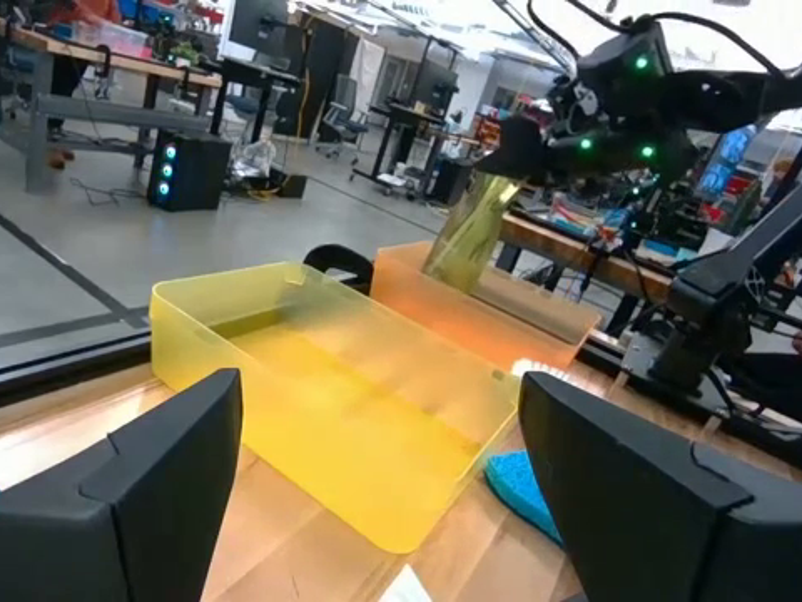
Q: Along the tool's pointing axis, how far past the tip is the yellow bin at (378, 408)?
A: 0.307 m
Q: Wrist camera view: which way, up or down, to aim the gripper at the yellow bin at (378, 408)?
A: down
Q: in gripper-cam coordinates, is the blue sponge an up move or a down move?
A: down
